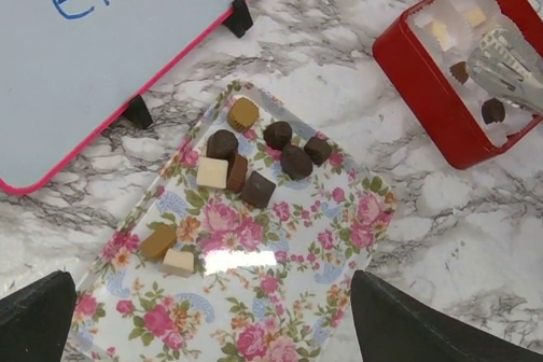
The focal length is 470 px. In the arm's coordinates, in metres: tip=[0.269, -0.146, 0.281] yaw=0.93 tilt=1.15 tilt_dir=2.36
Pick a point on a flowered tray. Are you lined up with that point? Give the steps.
Flowered tray: at (211, 337)
Where the gripper would land, going straight down: (133, 320)
Error right in the picture ~ 0.069 m
Error up in the picture ~ -0.014 m
Picture right, in the arm's axes = (cos(yaw), sin(yaw)) = (cos(0.93), sin(0.93)) = (0.598, 0.802)
Picture up, in the arm's axes = (-sin(yaw), cos(yaw)) = (-0.802, 0.598)
Move = error right * picture right + error up * picture up = 0.069 * (0.598, 0.802) + (-0.014) * (-0.802, 0.598) = (0.052, 0.047) m
New position = tip + move = (0.269, -0.146) + (0.052, 0.047) = (0.321, -0.099) m
Distance to move = sqrt(0.052**2 + 0.047**2) = 0.070 m
Lined up (within 0.02 m)? 0.070 >= 0.02, so no
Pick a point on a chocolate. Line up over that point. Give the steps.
Chocolate: at (256, 194)
Where the gripper would land, going straight down: (133, 320)
Error right in the picture ~ 0.105 m
Error up in the picture ~ 0.113 m
Picture right, in the arm's axes = (cos(yaw), sin(yaw)) = (cos(0.93), sin(0.93)) = (0.598, 0.802)
Picture up, in the arm's axes = (-sin(yaw), cos(yaw)) = (-0.802, 0.598)
Move = error right * picture right + error up * picture up = 0.105 * (0.598, 0.802) + 0.113 * (-0.802, 0.598) = (-0.028, 0.152) m
New position = tip + move = (0.269, -0.146) + (-0.028, 0.152) = (0.241, 0.006) m
Distance to move = sqrt((-0.028)**2 + 0.152**2) = 0.155 m
Already lined up (within 0.02 m)? 0.155 >= 0.02, so no
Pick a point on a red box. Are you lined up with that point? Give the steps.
Red box: at (430, 97)
Where the gripper would land, going straight down: (133, 320)
Error right in the picture ~ 0.300 m
Error up in the picture ~ 0.235 m
Picture right, in the arm's axes = (cos(yaw), sin(yaw)) = (cos(0.93), sin(0.93)) = (0.598, 0.802)
Picture up, in the arm's axes = (-sin(yaw), cos(yaw)) = (-0.802, 0.598)
Move = error right * picture right + error up * picture up = 0.300 * (0.598, 0.802) + 0.235 * (-0.802, 0.598) = (-0.009, 0.381) m
New position = tip + move = (0.269, -0.146) + (-0.009, 0.381) = (0.260, 0.235) m
Distance to move = sqrt((-0.009)**2 + 0.381**2) = 0.381 m
Lined up (within 0.02 m)? 0.381 >= 0.02, so no
